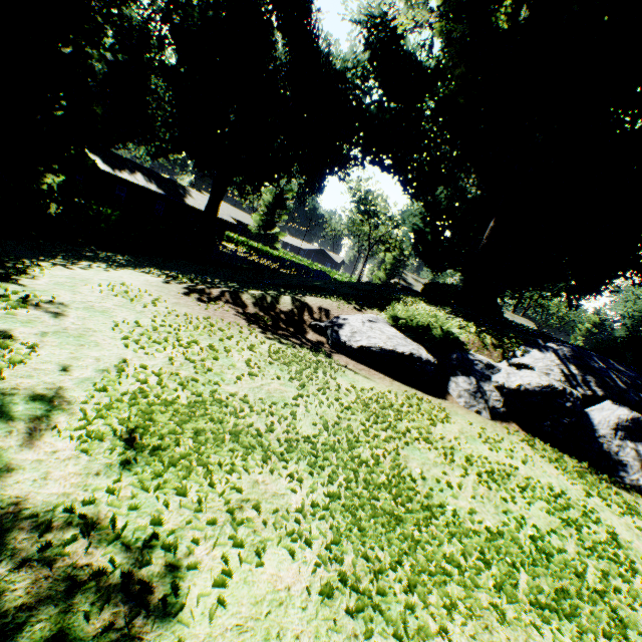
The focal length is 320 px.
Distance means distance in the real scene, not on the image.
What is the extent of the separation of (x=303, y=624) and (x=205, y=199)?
5342cm

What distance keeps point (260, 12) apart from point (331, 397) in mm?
34594

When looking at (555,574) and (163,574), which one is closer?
(163,574)

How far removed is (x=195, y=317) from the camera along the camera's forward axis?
815cm

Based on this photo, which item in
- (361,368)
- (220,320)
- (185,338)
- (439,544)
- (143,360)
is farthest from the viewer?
(361,368)

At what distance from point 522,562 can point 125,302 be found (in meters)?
8.38

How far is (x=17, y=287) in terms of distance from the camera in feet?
20.0

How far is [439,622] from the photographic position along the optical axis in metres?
2.75

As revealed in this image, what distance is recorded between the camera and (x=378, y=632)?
247 cm

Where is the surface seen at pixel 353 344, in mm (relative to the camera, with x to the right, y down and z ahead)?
(1049, 758, 10328)

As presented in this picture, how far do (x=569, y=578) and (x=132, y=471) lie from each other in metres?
5.31

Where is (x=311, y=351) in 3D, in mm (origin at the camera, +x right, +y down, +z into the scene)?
(-274, 881, 9242)

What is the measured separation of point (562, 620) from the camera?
3318 mm

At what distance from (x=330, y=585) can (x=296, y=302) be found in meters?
10.4

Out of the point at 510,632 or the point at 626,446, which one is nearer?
the point at 510,632

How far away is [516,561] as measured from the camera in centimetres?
383

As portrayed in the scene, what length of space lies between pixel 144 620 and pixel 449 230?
1706 inches

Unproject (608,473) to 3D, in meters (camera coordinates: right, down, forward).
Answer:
(7.92, 4.21, 8.84)

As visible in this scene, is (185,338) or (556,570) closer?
(556,570)

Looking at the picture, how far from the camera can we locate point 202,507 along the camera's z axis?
9.52 ft

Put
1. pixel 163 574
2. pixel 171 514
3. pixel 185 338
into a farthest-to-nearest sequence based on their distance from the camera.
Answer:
pixel 185 338 → pixel 171 514 → pixel 163 574

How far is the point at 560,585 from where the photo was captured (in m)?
3.88

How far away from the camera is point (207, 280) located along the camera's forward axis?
515 inches
